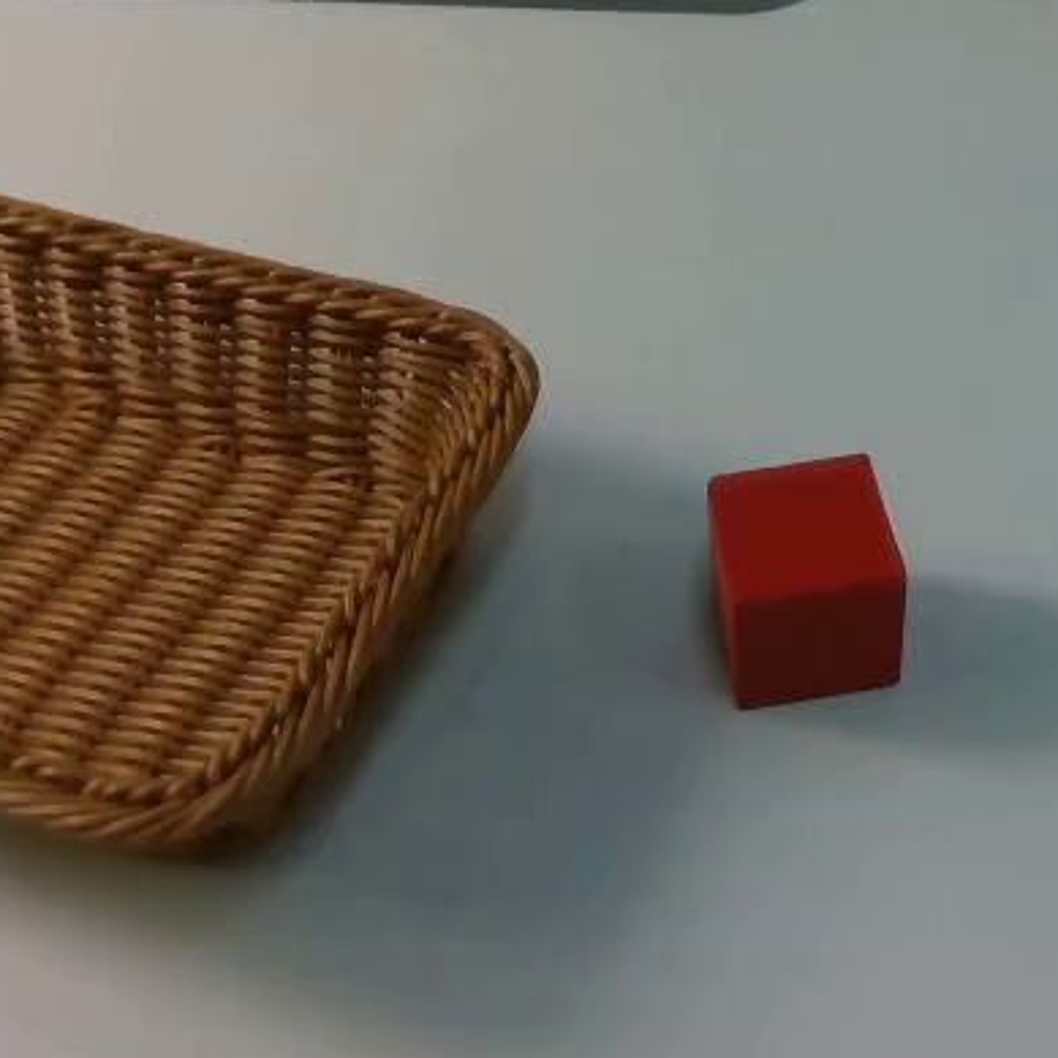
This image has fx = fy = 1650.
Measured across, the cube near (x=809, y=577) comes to 55 mm.
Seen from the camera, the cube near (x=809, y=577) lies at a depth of 460 mm.
